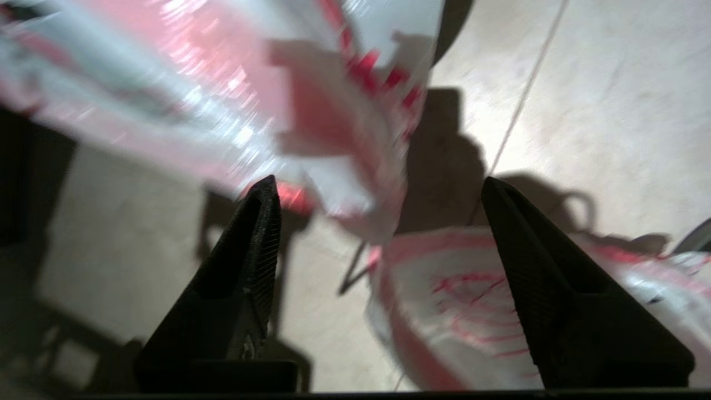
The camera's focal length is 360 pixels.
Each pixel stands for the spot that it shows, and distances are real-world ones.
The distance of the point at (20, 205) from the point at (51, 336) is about 0.213 m.
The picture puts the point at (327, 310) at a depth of 0.445 m.
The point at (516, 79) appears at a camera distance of 0.347 m.
